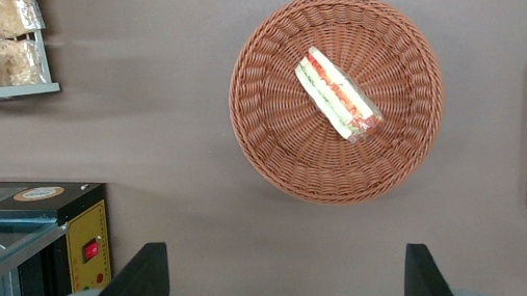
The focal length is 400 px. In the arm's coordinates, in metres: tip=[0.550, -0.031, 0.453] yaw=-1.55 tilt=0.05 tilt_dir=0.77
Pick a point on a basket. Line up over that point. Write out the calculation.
Basket: pixel (286, 136)
Where the gripper would land: (320, 117)
Error right in the image: about -0.052 m
Error up in the image: about -0.029 m
Image right, in the arm's axes = (cos(yaw), sin(yaw)) = (cos(-1.55), sin(-1.55)) = (0.021, -1.000)
Image up, in the arm's axes = (-sin(yaw), cos(yaw)) = (1.000, 0.021)
Move = error right * image right + error up * image up = -0.052 * (0.021, -1.000) + (-0.029) * (1.000, 0.021) = (-0.030, 0.051) m
Target = tip + move = (0.550, -0.031) + (-0.030, 0.051) = (0.520, 0.020) m
Distance to move = sqrt((-0.030)^2 + 0.051^2) = 0.059 m
Lined up before moving (within 0.02 m)? 0.059 >= 0.02, so no
